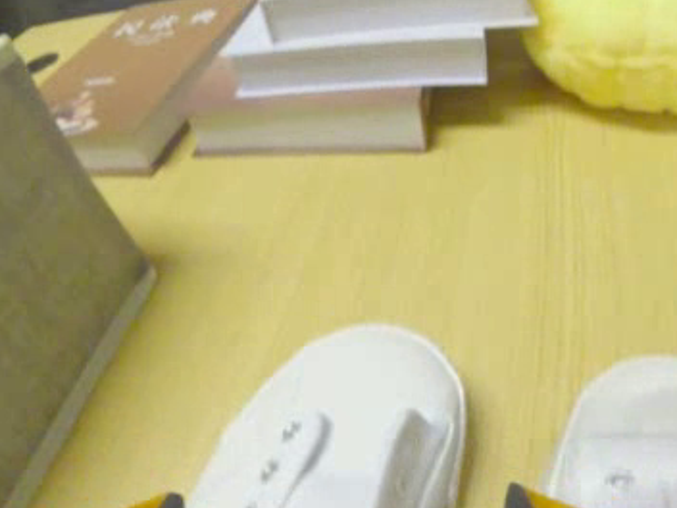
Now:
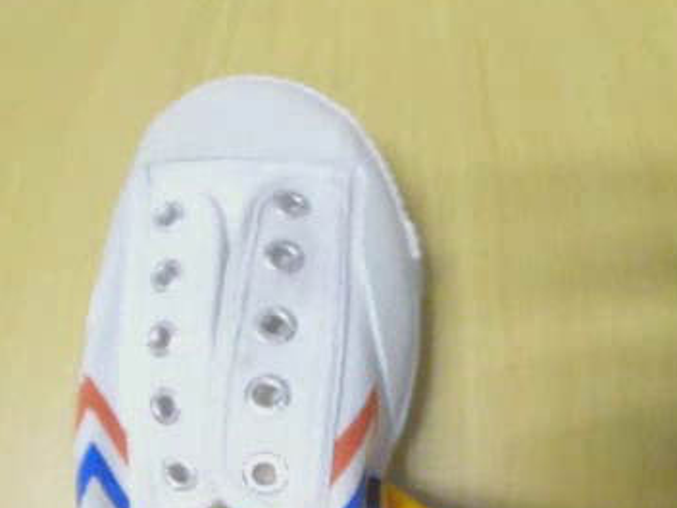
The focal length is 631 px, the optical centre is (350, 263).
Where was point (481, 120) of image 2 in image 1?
out of view
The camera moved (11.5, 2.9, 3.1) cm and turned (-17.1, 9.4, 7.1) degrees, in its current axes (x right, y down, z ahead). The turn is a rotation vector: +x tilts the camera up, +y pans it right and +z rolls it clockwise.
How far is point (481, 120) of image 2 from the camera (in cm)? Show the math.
In image 1: out of view, so can't triangulate
Depth by eye ~ 23.4 cm
